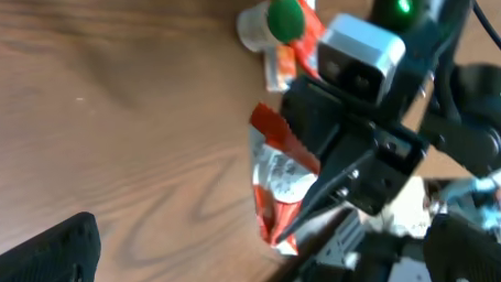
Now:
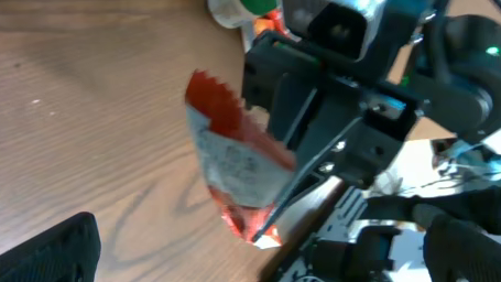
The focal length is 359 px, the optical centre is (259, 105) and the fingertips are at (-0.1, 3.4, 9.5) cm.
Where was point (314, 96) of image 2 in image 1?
[338, 130]
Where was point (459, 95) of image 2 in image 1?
[471, 131]
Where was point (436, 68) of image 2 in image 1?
[447, 109]
